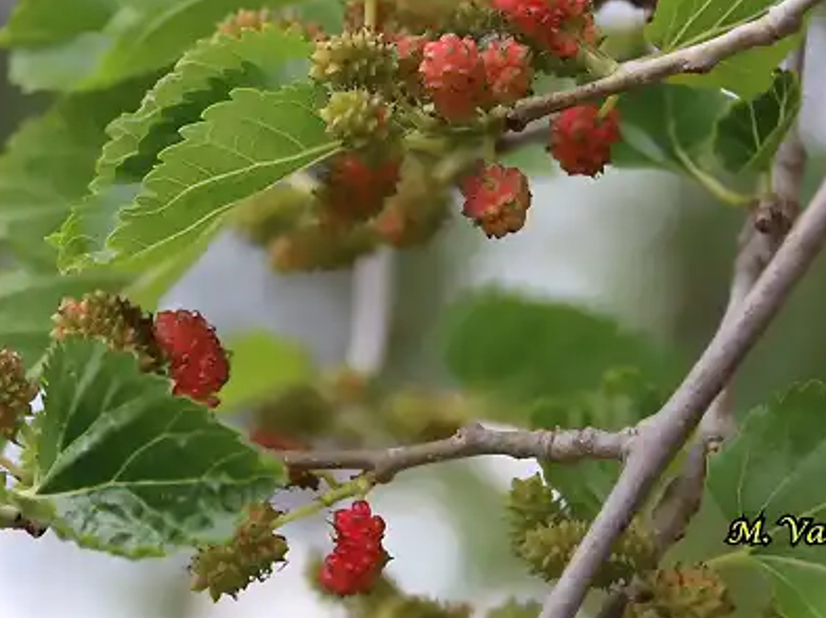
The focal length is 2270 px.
> Judging by the image, how wide do you think the mulberry branch at <470, 449> is?
0.005 m
> What's the distance between the thick brown branch at <734, 38> and the mulberry branch at <470, 449>?
A: 0.397 m B: 0.181 m C: 0.083 m
C: 0.083 m
